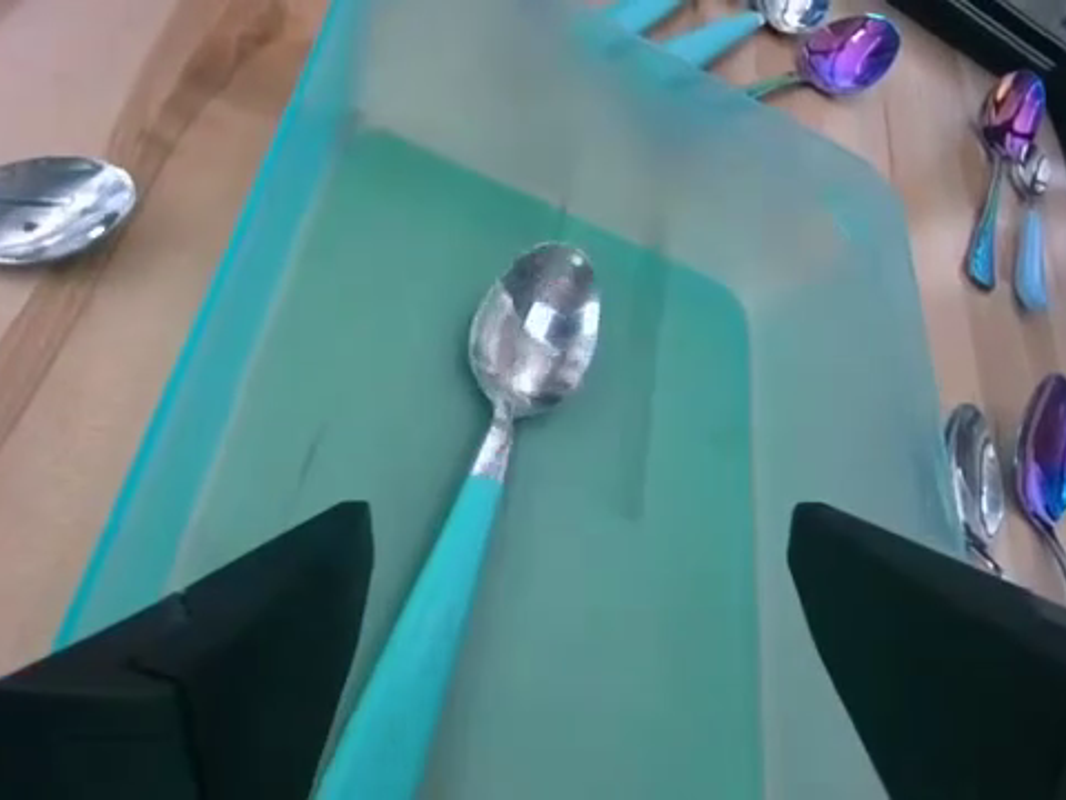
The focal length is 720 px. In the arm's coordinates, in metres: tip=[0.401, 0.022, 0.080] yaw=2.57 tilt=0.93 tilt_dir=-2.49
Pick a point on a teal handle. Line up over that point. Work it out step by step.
Teal handle: pixel (438, 605)
Spot straight below the gripper: (430, 628)
Error right in the picture: about 0.002 m
Error up in the picture: about 0.005 m
Picture right, in the arm's axes = (cos(yaw), sin(yaw)) = (cos(2.57), sin(2.57)) = (-0.841, 0.541)
Picture up, in the arm's axes = (-sin(yaw), cos(yaw)) = (-0.541, -0.841)
Move = error right * picture right + error up * picture up = 0.002 * (-0.841, 0.541) + 0.005 * (-0.541, -0.841) = (-0.004, -0.003) m
Goal = tip + move = (0.401, 0.022) + (-0.004, -0.003) = (0.397, 0.019) m
Length of the move = sqrt((-0.004)^2 + (-0.003)^2) = 0.005 m
Lined up to begin with (within 0.02 m)? 0.005 < 0.02, so yes
